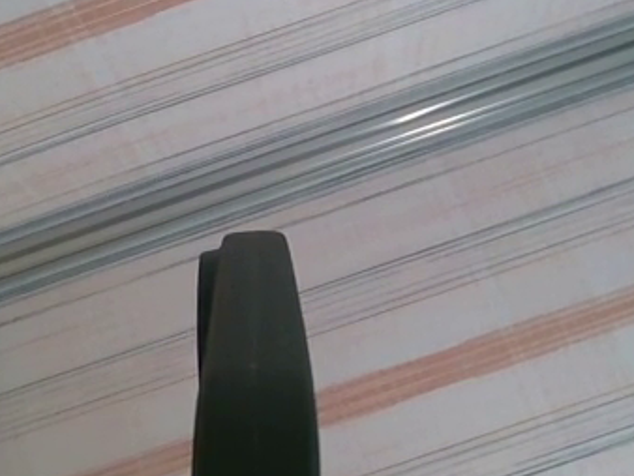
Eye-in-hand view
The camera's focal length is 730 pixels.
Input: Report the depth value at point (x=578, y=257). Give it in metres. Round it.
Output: 0.77
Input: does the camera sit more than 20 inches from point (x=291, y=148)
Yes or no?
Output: yes
